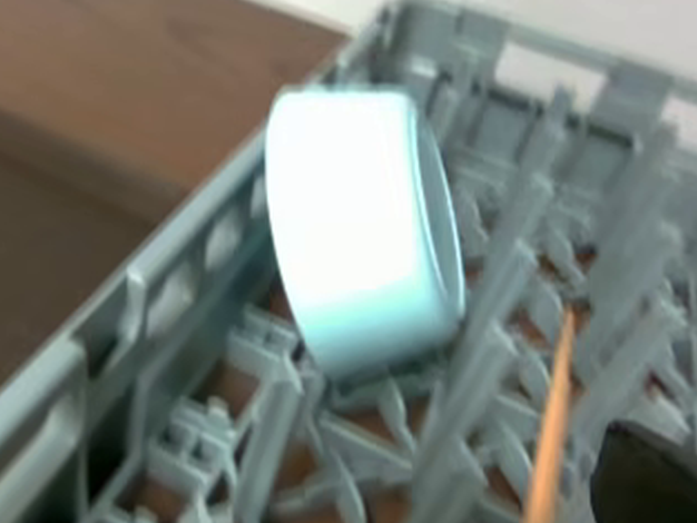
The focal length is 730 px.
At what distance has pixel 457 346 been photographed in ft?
1.061

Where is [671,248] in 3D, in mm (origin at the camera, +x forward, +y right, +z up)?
(322, 130, 6)

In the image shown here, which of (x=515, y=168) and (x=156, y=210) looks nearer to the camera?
(x=156, y=210)

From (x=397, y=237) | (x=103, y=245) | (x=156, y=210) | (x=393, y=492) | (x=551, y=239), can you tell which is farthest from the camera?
(x=551, y=239)

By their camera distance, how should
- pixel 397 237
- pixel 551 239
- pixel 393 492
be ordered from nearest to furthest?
pixel 397 237 → pixel 393 492 → pixel 551 239

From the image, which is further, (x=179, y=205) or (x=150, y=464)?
(x=179, y=205)

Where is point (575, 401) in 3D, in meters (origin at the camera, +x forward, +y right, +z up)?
(0.357, 0.102, -0.064)

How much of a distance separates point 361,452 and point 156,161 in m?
0.220

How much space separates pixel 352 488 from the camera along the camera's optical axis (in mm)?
278

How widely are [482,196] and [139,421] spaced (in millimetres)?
280

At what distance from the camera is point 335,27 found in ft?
2.048

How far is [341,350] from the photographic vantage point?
0.257 m

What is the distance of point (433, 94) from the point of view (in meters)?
0.478

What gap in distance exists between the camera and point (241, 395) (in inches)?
11.82

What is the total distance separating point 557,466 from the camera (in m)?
0.307

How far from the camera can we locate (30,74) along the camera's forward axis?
0.457 meters

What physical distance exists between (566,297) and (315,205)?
0.668 feet

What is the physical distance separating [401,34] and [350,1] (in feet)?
0.597

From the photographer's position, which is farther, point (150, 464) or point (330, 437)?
point (330, 437)

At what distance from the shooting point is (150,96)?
18.59 inches

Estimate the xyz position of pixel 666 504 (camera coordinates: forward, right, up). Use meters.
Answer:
(0.084, 0.033, -0.026)

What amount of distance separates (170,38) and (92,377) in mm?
405

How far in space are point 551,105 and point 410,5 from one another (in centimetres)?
10.3
